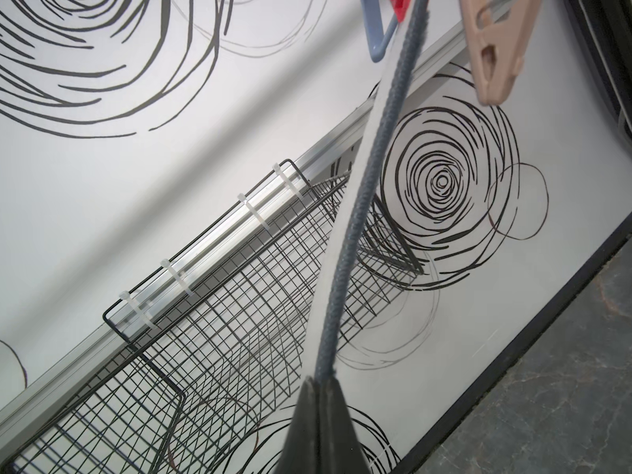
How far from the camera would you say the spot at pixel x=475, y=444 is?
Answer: ~13.1 in
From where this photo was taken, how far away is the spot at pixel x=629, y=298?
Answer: ~13.3 in
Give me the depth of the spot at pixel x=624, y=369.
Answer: ~11.4 in
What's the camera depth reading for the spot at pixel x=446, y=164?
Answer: ~15.9 in
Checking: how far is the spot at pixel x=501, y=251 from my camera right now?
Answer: ~16.9 in
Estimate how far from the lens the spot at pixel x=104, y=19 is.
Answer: ~11.0 in
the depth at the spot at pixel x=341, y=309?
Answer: ~3.6 in
